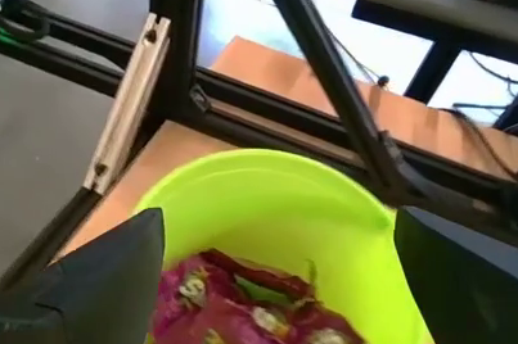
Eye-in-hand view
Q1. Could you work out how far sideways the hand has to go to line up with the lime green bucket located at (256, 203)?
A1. Left: 0.6 cm.

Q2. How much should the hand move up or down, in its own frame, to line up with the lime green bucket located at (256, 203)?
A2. Down: 6.4 cm.

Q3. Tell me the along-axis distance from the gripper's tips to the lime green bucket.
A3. 13.7 cm.

